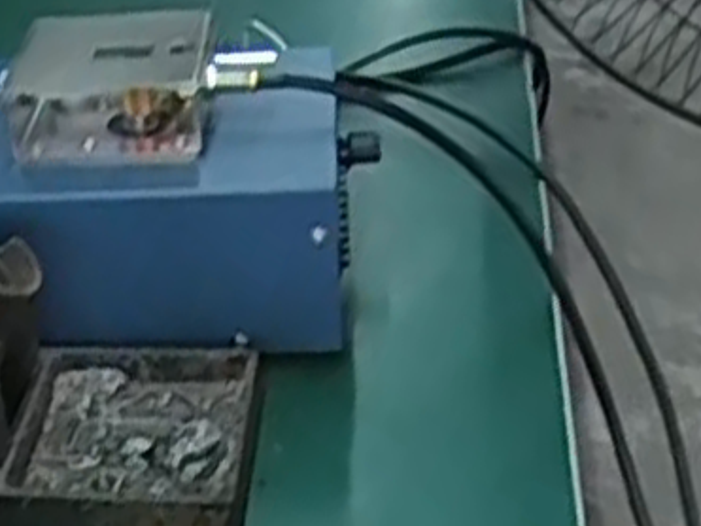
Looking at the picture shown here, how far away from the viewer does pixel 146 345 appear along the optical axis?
0.454 meters

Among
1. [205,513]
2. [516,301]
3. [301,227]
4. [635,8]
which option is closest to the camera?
[205,513]

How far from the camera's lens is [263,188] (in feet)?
1.413

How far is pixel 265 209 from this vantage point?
0.431m

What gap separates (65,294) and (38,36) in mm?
99

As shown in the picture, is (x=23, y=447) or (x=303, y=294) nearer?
(x=23, y=447)

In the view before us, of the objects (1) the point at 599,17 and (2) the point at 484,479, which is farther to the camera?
(1) the point at 599,17

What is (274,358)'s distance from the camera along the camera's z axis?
45.8 cm

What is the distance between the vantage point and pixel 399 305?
19.77 inches

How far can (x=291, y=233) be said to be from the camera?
1.433 feet

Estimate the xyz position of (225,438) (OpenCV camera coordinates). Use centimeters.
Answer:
(-3.9, 5.4, 42.2)

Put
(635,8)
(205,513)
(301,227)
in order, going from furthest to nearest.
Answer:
(635,8) > (301,227) > (205,513)

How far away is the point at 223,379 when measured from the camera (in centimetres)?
44.6

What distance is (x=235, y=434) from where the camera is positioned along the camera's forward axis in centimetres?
41.8

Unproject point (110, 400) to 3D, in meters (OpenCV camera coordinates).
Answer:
(-0.079, 0.045, 0.443)

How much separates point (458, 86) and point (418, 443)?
25.0 cm

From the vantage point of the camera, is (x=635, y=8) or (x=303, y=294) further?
(x=635, y=8)

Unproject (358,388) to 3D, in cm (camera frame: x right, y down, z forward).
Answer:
(0.2, 4.2, 45.9)

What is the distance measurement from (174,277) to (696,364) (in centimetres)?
141.0

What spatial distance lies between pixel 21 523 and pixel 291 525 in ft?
0.258

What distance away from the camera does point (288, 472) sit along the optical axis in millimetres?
421

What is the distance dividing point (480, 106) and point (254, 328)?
20.6cm

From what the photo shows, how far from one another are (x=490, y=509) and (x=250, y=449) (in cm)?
7.5
